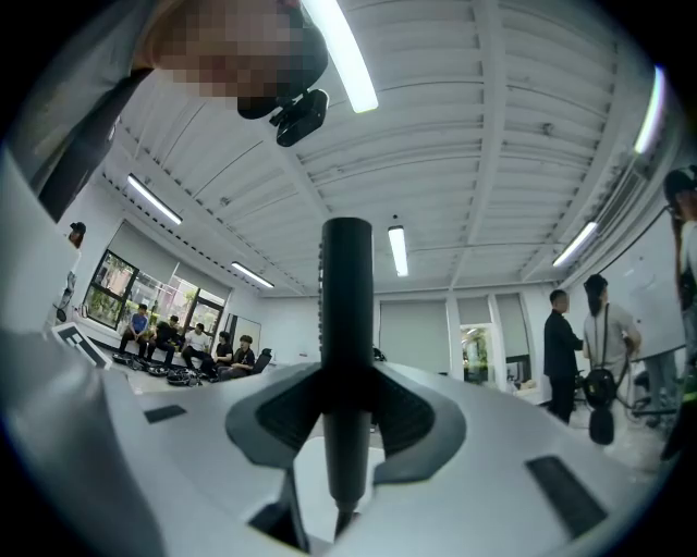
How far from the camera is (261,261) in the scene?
3227 mm

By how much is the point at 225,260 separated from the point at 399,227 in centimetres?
400.8

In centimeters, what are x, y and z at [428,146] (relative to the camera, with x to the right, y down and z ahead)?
(73.7, -127.9, 121.7)

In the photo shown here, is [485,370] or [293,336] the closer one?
[485,370]

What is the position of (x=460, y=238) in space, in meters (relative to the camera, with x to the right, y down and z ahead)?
(1.726, -0.664, 2.281)

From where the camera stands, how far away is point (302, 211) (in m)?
2.126

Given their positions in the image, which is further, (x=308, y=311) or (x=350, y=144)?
(x=308, y=311)

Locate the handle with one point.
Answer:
[346, 358]

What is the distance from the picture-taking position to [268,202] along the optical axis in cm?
197.8

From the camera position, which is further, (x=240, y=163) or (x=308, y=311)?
(x=308, y=311)

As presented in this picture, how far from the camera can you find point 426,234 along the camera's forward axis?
231.0 centimetres

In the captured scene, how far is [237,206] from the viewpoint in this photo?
202.1cm

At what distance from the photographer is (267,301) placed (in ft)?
16.361

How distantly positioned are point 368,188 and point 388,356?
3.332m

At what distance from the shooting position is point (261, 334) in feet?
14.816

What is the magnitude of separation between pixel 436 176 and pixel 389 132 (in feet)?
2.294

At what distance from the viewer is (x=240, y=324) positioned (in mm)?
4066

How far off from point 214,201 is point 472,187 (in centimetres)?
349.0
